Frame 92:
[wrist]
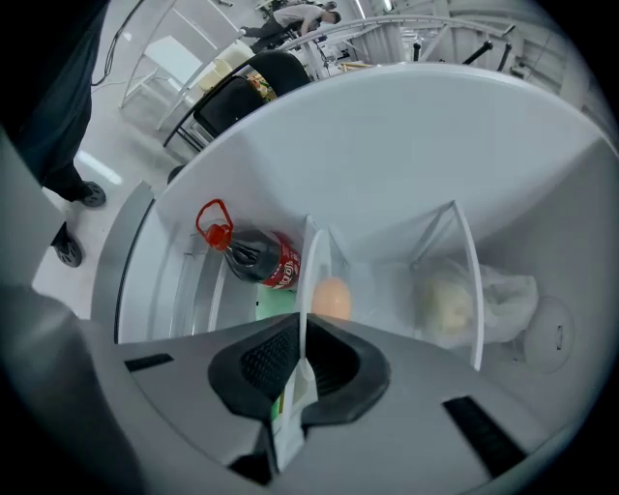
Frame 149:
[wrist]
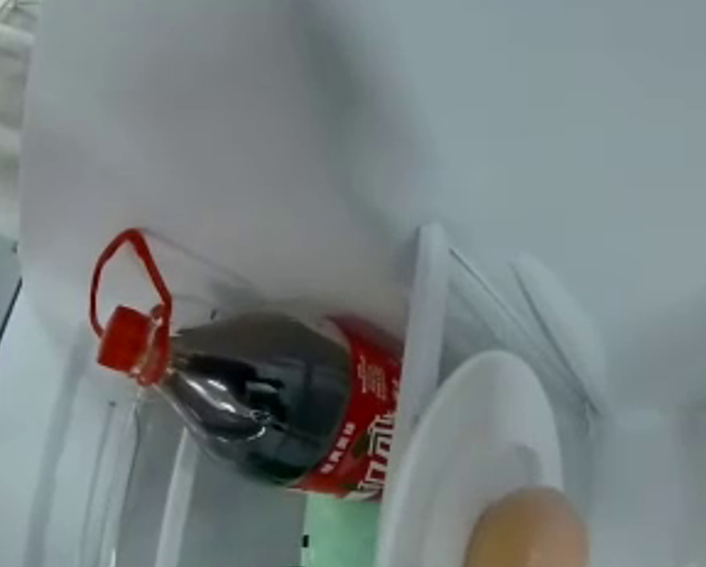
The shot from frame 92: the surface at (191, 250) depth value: 0.29m
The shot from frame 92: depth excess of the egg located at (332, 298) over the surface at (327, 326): 0.05m
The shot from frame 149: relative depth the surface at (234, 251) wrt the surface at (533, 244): 0.04m
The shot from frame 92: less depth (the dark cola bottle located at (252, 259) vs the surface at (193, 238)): the dark cola bottle located at (252, 259)
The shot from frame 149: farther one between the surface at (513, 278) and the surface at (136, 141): the surface at (513, 278)
